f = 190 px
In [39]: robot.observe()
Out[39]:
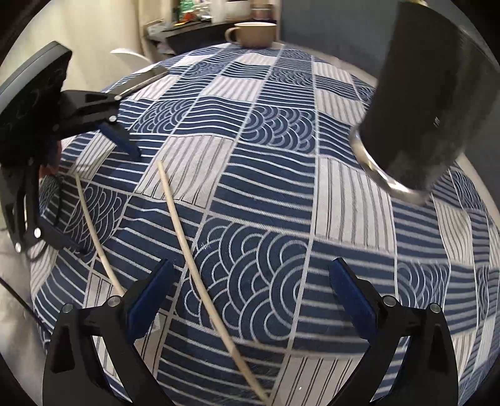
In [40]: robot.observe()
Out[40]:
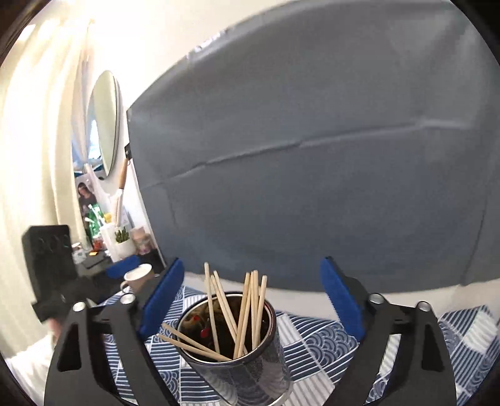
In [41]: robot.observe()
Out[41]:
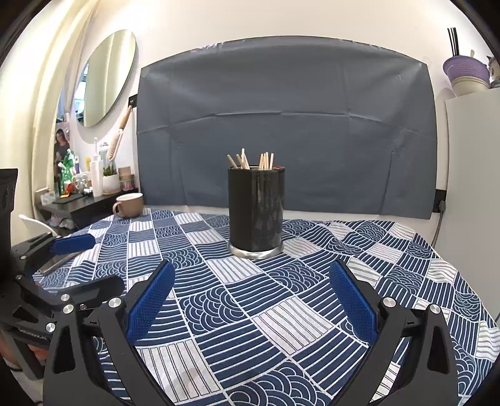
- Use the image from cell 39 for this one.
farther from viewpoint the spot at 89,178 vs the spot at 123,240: the spot at 89,178
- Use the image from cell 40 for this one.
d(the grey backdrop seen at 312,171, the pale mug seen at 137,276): 0.537 m
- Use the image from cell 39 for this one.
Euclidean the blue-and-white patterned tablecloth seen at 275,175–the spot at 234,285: 0.087 m
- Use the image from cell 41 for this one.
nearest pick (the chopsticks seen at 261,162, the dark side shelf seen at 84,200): the chopsticks
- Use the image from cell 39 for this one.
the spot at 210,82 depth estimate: 0.234 m
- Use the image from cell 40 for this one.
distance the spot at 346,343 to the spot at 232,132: 0.418 m
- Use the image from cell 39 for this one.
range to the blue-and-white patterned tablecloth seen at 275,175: 0.147 m
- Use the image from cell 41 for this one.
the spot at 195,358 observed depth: 0.142 m
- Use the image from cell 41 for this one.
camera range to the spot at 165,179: 0.666 m
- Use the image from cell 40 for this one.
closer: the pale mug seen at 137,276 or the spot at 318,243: the spot at 318,243
